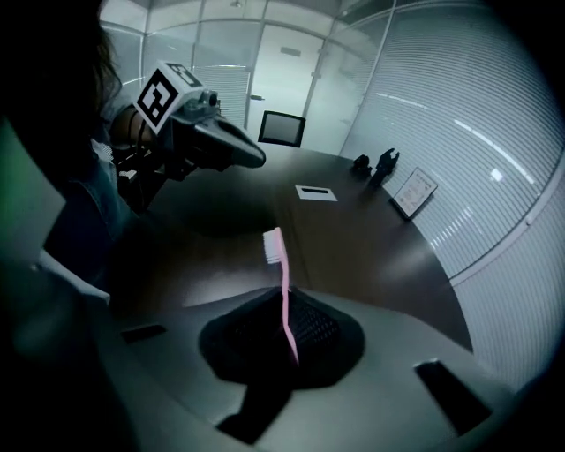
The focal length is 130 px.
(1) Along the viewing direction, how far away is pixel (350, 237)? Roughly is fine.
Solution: 40 centimeters
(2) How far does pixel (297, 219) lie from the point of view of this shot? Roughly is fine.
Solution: 41 centimeters
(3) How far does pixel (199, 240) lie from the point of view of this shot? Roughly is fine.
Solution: 30 centimeters
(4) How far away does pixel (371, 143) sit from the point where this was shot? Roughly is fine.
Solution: 80 centimeters
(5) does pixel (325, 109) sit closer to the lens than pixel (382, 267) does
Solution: No
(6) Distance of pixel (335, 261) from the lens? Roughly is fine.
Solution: 33 centimeters
